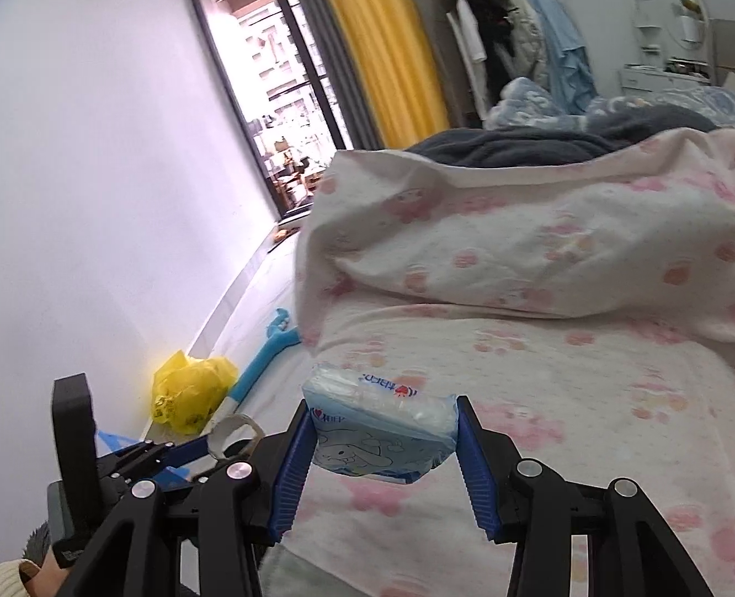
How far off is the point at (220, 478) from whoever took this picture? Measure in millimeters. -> Maybe 71 mm.
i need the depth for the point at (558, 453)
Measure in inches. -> 7.4 in, roughly.
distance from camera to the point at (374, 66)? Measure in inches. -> The depth is 62.7 in.
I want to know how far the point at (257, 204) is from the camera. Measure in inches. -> That's 86.1 in.
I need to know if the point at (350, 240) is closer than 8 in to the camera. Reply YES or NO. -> NO
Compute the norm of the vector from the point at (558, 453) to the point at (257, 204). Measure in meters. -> About 2.311 m apart.
